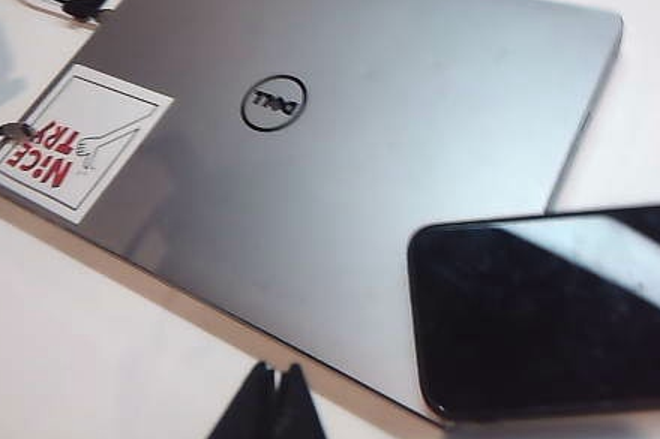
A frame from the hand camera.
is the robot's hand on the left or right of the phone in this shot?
left
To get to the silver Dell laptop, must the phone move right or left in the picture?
left
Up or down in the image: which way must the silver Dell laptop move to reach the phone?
down
